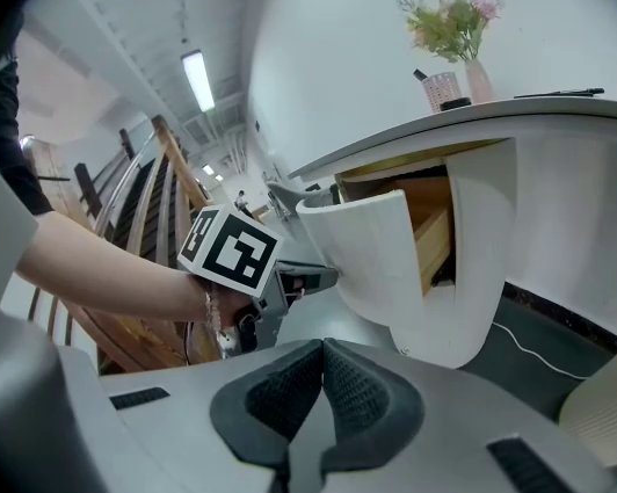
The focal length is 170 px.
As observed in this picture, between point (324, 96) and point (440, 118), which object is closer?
point (440, 118)

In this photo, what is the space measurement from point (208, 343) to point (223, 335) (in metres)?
0.977

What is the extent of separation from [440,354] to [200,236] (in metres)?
0.674

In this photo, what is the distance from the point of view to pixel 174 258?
47.24 inches

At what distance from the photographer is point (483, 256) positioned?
8.69 inches

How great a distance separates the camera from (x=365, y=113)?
2.473 feet

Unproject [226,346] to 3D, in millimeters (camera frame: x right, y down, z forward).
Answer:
(-101, 120, 187)

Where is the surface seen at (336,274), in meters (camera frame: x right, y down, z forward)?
(0.041, 0.040, 0.249)

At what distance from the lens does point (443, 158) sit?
17.5cm

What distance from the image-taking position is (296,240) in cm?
248.6

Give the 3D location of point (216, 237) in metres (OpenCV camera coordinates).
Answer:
(-0.075, -0.008, 0.135)

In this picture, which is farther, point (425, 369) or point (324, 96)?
point (324, 96)

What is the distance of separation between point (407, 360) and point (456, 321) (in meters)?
0.415

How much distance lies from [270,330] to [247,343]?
34mm

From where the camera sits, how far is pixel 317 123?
3.946 ft

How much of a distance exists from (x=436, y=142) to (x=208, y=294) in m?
0.257

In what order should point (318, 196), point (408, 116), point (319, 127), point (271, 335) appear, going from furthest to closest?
point (319, 127) > point (318, 196) > point (408, 116) > point (271, 335)

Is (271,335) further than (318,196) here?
No

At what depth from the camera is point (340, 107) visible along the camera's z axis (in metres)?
0.886

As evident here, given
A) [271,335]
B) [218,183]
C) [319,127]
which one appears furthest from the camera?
[218,183]

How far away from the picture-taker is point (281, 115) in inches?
66.39

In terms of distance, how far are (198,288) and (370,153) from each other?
0.225 m

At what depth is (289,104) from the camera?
1391mm
